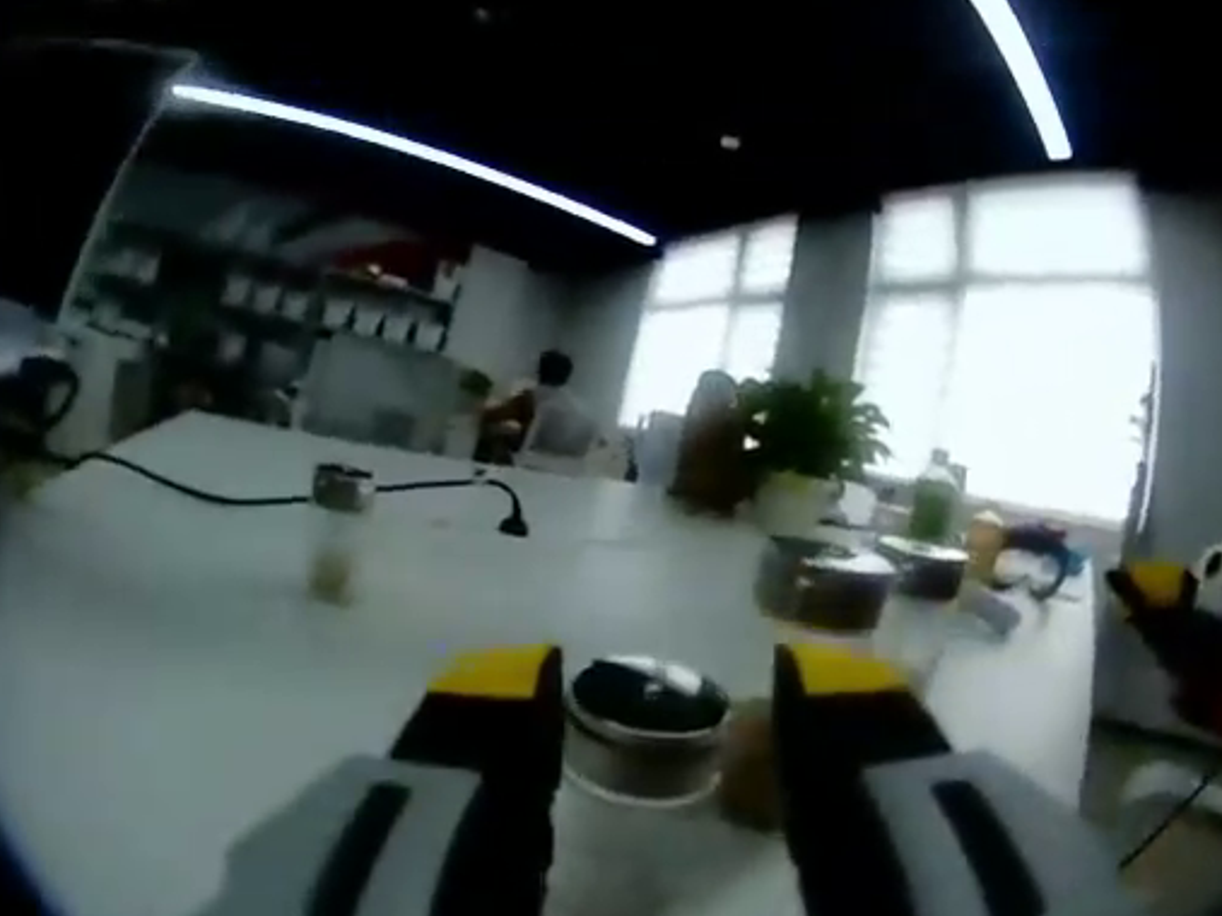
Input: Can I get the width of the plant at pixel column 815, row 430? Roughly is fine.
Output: Roughly 31 cm
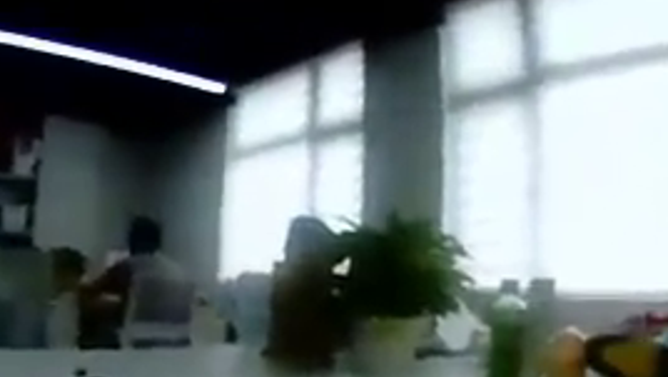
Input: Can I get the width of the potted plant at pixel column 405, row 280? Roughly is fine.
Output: Roughly 28 cm
